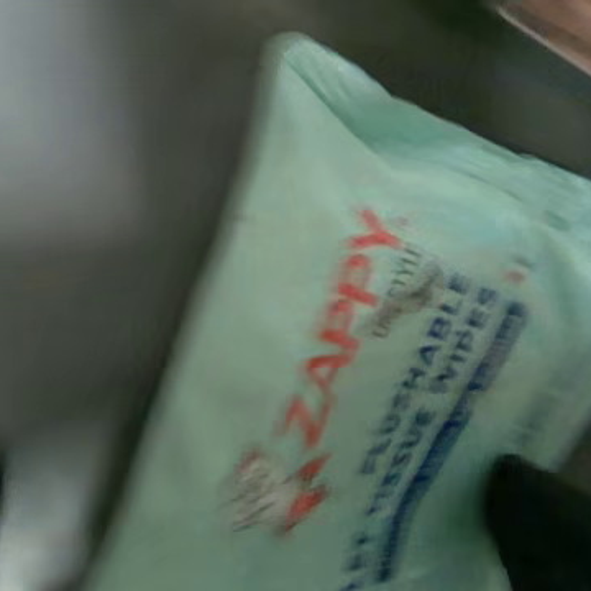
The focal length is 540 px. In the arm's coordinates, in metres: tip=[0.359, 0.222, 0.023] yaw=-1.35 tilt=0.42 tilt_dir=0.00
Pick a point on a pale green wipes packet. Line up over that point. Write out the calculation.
Pale green wipes packet: pixel (435, 281)
Where the gripper would land: (228, 472)
Gap right in the picture ≈ 0.041 m
Gap up in the picture ≈ 0.037 m
Picture right, in the arm's axes = (cos(yaw), sin(yaw)) = (cos(-1.35), sin(-1.35)) = (0.219, -0.976)
Picture up, in the arm's axes = (-sin(yaw), cos(yaw)) = (0.976, 0.219)
Move = gap right × picture right + gap up × picture up = 0.041 × (0.219, -0.976) + 0.037 × (0.976, 0.219) = (0.045, -0.032) m
Target = tip + move = (0.359, 0.222) + (0.045, -0.032) = (0.404, 0.190) m
Distance to move = √(0.045² + (-0.032)²) = 0.055 m
Lined up before the move (within 0.02 m)? 0.055 ≥ 0.02, so no
